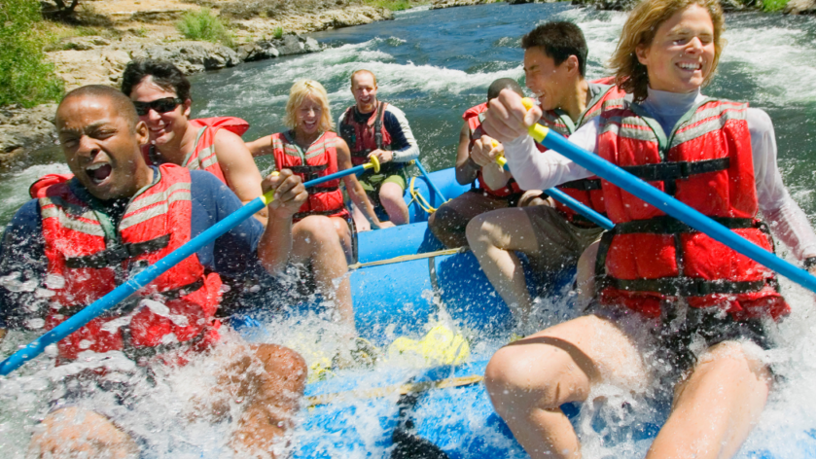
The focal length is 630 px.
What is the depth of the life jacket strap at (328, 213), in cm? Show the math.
Edges: (293, 216), (349, 212)
Physical span ≈ 32.8 cm
Span in pixels = √((349 - 293)² + (216 - 212)²) = 56 px
Distance from the camera = focal length · physical span / span in pixels = 630 · 32.8 / 56 = 369.0 cm
